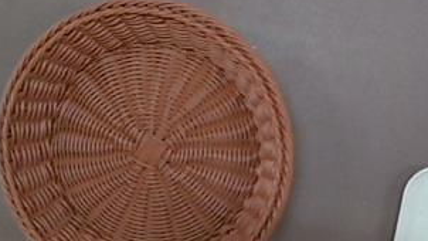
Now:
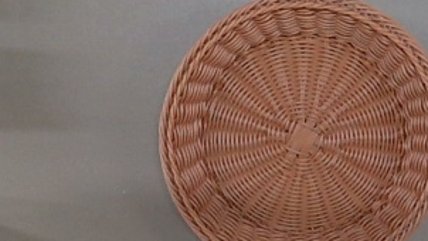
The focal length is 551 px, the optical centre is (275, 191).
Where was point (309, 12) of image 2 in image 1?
[157, 19]
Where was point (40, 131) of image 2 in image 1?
out of view
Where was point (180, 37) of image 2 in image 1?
[40, 34]
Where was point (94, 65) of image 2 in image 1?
out of view
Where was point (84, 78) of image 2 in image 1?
out of view
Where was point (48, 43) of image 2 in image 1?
out of view
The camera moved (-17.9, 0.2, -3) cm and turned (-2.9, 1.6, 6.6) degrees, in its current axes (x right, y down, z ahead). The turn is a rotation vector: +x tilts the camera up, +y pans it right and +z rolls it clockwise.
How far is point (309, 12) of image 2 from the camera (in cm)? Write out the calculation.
In image 1: (157, 19)
Lens distortion: small
Without the rotation = (157, 19) rotated by (2.9, -1.6, -6.6) degrees = (118, 3)
Shift in x = 118 − 309 = -191 px
Pixels from centre = 118 − 275 = -157 px
Depth = (focal length × move right − pixels from centre × move ahead) ÷ shift = (551 × (-17.9) − (-157) × (-3)) ÷ (-191) = (-9862.9 − 471) ÷ (-191) = -10333.9 ÷ (-191) = 54.1 cm
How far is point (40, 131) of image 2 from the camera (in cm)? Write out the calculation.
In image 1: out of view, so can't triangulate
Depth by eye ≈ 60.8 cm
